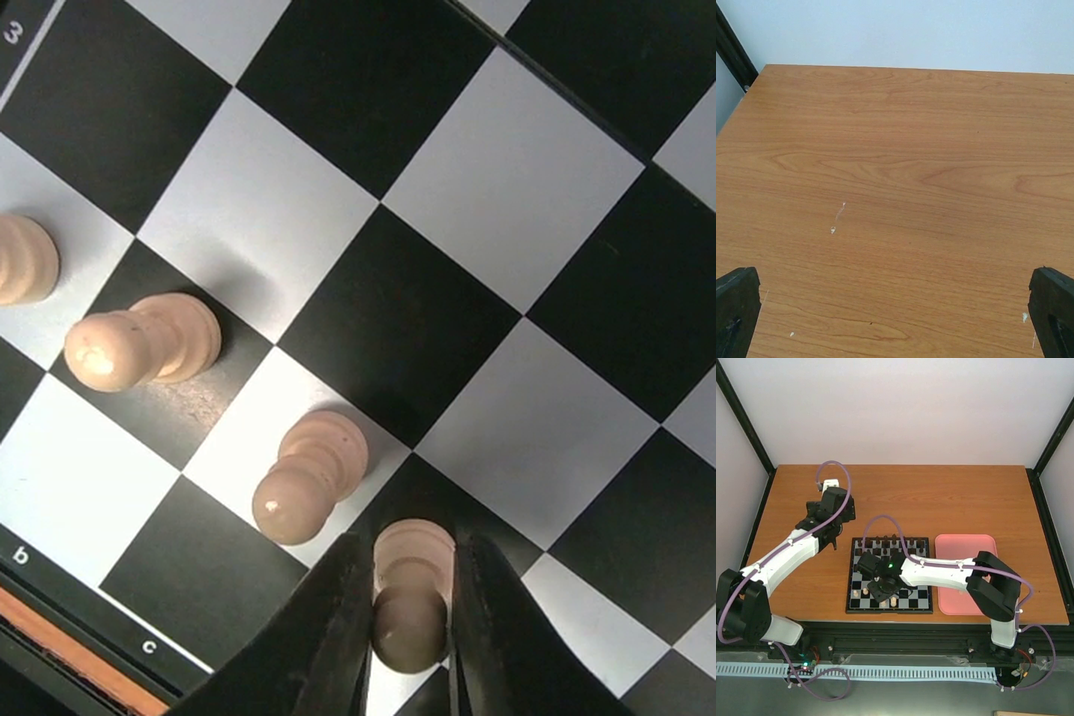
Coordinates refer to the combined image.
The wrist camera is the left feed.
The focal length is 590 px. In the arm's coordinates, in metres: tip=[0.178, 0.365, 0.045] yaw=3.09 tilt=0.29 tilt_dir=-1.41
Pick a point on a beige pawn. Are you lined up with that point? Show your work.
Beige pawn: pixel (413, 593)
Where the gripper would land: (420, 567)
Error right in the picture ≈ -0.001 m
Error up in the picture ≈ 0.000 m
Picture right, in the arm's axes = (cos(yaw), sin(yaw)) = (cos(3.09), sin(3.09)) = (-0.999, 0.052)
Picture up, in the arm's axes = (-sin(yaw), cos(yaw)) = (-0.052, -0.999)
Move = error right * picture right + error up * picture up = -0.001 * (-0.999, 0.052) + 0.000 * (-0.052, -0.999) = (0.001, 0.000) m
Target = tip + move = (0.178, 0.365) + (0.001, 0.000) = (0.179, 0.365) m
Distance to move = sqrt(0.001^2 + 0.000^2) = 0.001 m
Lined up (within 0.02 m)? 0.001 < 0.02, so yes
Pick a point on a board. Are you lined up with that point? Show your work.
Board: pixel (533, 181)
Where the gripper would land: (420, 567)
Error right in the picture ≈ 0.018 m
Error up in the picture ≈ 0.062 m
Picture right, in the arm's axes = (cos(yaw), sin(yaw)) = (cos(3.09), sin(3.09)) = (-0.999, 0.052)
Picture up, in the arm's axes = (-sin(yaw), cos(yaw)) = (-0.052, -0.999)
Move = error right * picture right + error up * picture up = 0.018 * (-0.999, 0.052) + 0.062 * (-0.052, -0.999) = (-0.021, -0.061) m
Target = tip + move = (0.178, 0.365) + (-0.021, -0.061) = (0.157, 0.304) m
Distance to move = sqrt((-0.021)^2 + (-0.061)^2) = 0.065 m
Lined up (within 0.02 m)? 0.065 >= 0.02, so no
